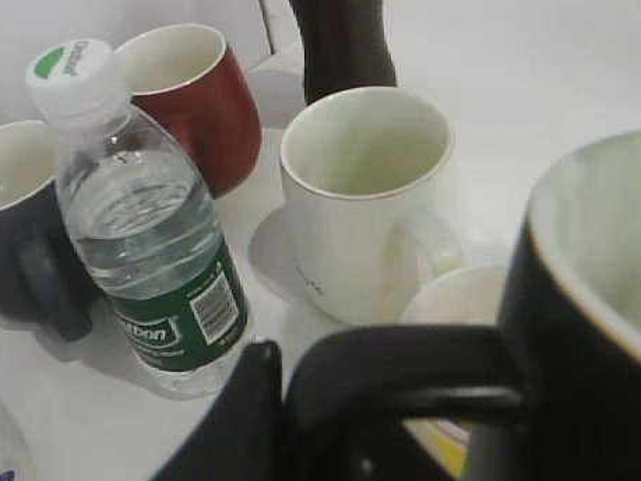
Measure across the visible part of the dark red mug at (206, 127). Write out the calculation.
Physical size: about 10.9 cm
Endpoints: (161, 27), (234, 187)
Size in the image = sqrt((234 - 161)^2 + (187 - 27)^2) = 176 px
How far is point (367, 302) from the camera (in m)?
0.323
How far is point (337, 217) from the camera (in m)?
0.295
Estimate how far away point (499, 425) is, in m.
0.084
